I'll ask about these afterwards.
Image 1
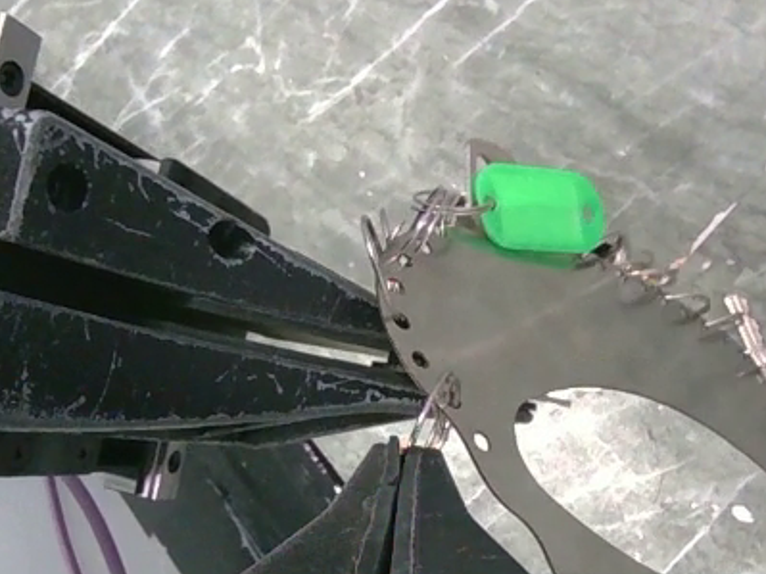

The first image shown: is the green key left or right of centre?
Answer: right
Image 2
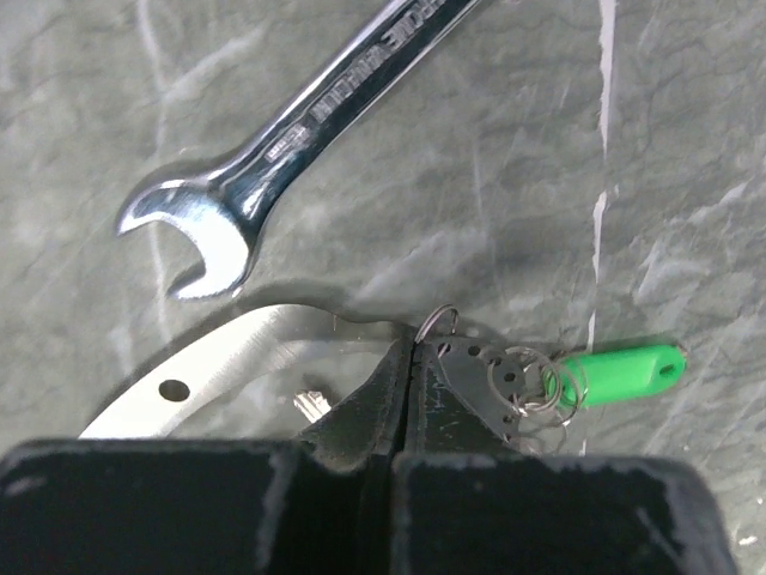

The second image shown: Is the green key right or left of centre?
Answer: right
